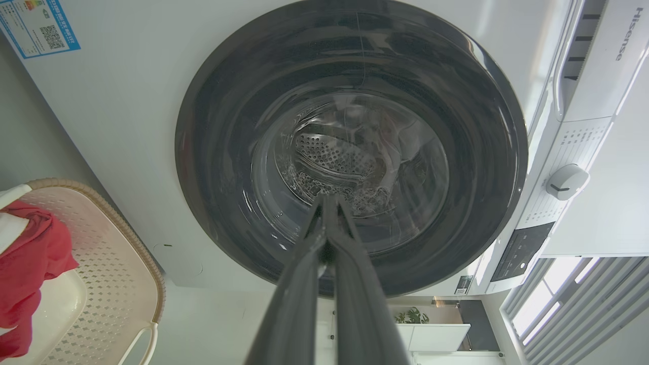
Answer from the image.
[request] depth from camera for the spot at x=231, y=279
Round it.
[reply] It's roughly 55 centimetres from the lens.
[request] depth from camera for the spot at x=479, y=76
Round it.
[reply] It's roughly 27 centimetres from the lens.
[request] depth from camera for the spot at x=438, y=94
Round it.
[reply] It's roughly 29 centimetres from the lens.
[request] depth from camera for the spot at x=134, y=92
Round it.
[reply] It's roughly 34 centimetres from the lens.
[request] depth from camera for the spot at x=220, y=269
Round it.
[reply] It's roughly 54 centimetres from the lens.
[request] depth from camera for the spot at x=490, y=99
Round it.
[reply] It's roughly 28 centimetres from the lens.
